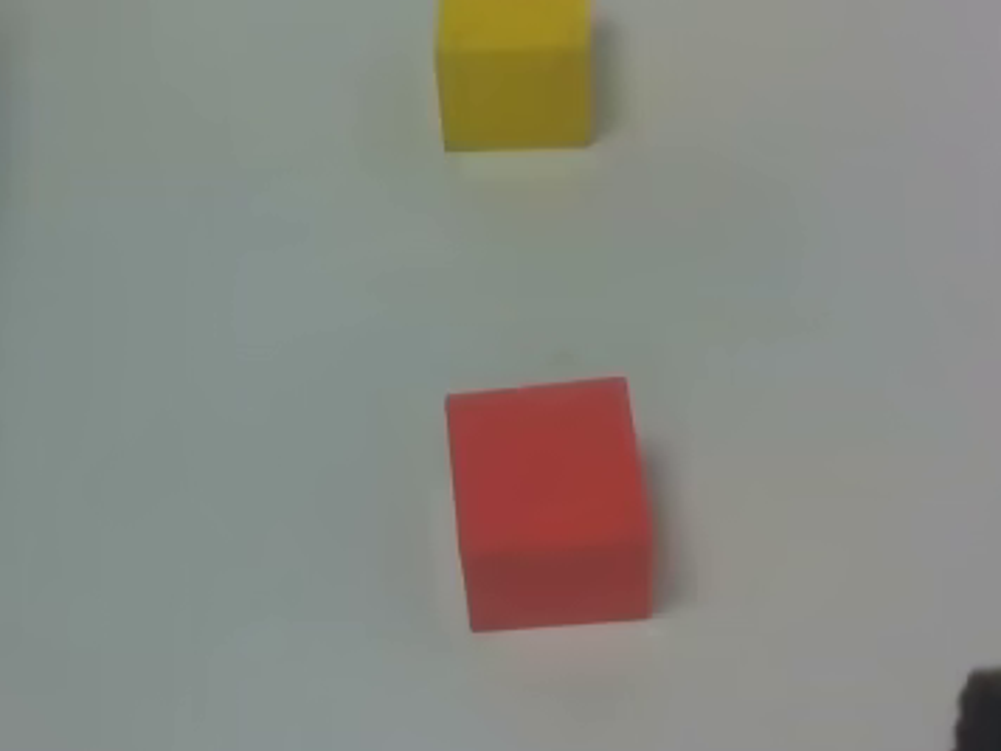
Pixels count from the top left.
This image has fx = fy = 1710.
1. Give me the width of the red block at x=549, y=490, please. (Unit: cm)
4.0 cm
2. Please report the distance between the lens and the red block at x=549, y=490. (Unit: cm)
36.6 cm
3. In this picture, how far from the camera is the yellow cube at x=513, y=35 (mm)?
446 mm
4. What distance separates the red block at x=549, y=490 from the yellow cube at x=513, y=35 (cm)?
13.8 cm
